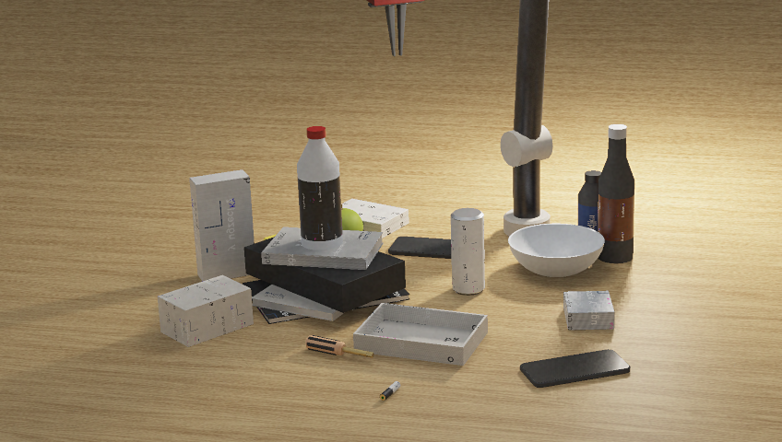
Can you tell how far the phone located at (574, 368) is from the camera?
Approximately 2.18 m.
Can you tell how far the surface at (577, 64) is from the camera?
Approximately 3.81 m.
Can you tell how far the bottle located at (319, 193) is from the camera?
Approximately 2.40 m.
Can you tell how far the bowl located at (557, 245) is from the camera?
Approximately 2.61 m.
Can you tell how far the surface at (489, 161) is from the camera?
Approximately 3.11 m.
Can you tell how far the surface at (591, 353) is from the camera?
Approximately 2.23 m.
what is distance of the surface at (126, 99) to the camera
Approximately 3.65 m.
